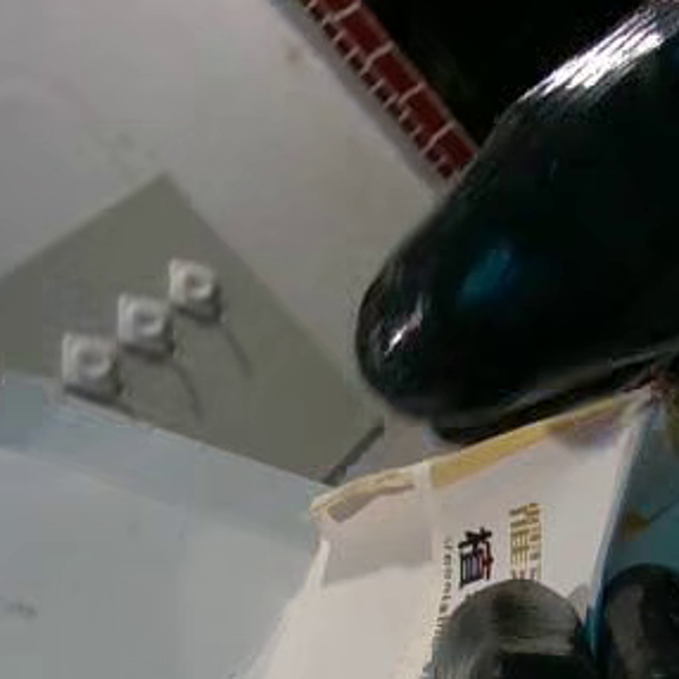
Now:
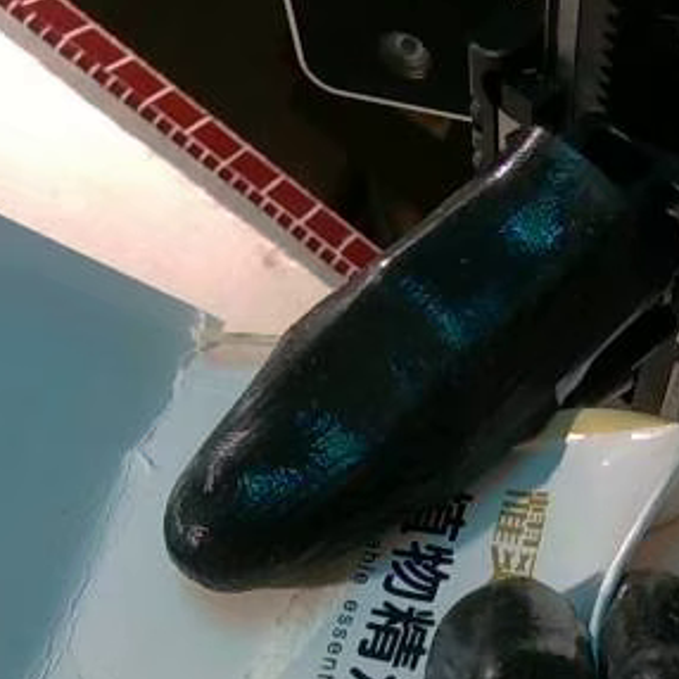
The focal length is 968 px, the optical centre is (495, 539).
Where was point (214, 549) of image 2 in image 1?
moved
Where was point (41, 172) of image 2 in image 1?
out of view
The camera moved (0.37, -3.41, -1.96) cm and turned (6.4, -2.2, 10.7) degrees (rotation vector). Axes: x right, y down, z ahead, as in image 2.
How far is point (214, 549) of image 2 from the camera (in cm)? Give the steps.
Same point in image 1: it moved, so can't triangulate
Depth by eye ≈ 11.4 cm
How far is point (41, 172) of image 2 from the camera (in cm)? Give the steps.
Same point in image 1: out of view, so can't triangulate
Depth by eye ≈ 94.3 cm
